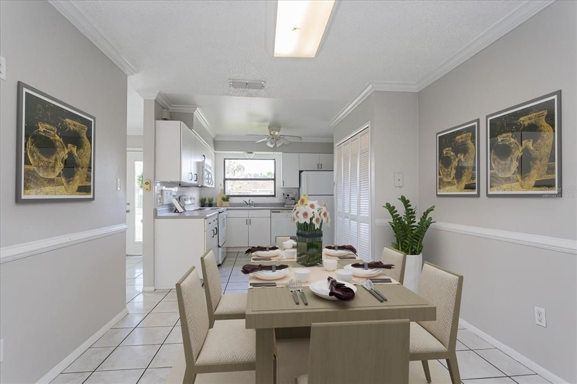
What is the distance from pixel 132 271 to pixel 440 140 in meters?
4.66

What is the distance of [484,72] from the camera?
241cm

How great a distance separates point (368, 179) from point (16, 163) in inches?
126

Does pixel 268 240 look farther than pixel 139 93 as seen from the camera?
Yes

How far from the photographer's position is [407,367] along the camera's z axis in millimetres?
951

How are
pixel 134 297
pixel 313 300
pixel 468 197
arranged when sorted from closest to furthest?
1. pixel 313 300
2. pixel 468 197
3. pixel 134 297

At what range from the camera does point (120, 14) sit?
207 centimetres

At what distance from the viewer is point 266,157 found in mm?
7164

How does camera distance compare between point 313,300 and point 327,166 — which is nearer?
point 313,300

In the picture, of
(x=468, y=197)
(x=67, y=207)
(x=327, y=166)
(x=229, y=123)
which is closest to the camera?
(x=67, y=207)

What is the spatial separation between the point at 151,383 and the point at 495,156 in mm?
2918

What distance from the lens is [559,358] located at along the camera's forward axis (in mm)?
1809

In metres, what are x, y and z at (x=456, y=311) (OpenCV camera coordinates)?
(0.83, 0.59, 1.45)

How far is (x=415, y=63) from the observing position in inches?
112

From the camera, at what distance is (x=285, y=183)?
6.81 meters

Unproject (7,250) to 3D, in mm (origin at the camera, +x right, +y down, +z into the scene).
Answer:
(-1481, 307, 1541)

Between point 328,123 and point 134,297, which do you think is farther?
point 328,123

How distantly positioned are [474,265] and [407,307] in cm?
169

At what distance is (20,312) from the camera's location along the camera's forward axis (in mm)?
1648

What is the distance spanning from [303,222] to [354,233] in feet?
7.78

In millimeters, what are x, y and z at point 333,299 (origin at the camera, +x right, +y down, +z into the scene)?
(202, 486, 1319)

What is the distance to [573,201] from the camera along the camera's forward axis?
1715 millimetres

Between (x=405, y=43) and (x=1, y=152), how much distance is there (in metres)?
2.83
